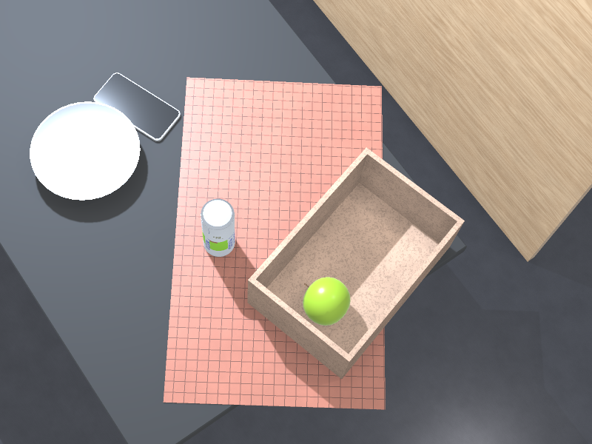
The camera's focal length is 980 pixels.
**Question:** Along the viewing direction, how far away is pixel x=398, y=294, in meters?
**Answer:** Approximately 1.52m.

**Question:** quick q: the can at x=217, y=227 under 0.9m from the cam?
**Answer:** Nope.

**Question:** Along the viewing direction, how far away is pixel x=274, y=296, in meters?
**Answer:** Approximately 1.51m.

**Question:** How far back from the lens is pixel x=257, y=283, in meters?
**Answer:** Approximately 1.51m.

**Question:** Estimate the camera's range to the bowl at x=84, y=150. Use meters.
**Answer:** Approximately 1.71m.

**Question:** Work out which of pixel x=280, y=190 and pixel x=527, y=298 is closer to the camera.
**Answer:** Pixel x=280, y=190.

